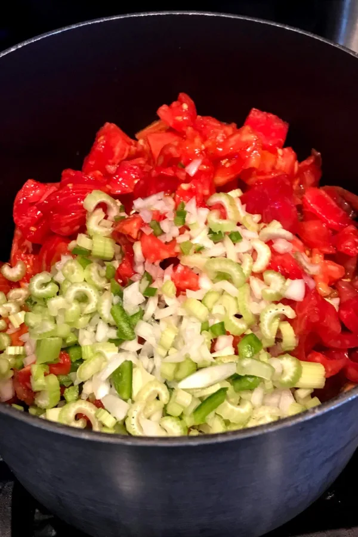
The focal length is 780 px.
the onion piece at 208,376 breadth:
1 centimetre
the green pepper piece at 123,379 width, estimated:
1 centimetre
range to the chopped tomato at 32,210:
50 centimetres
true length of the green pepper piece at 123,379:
2 centimetres
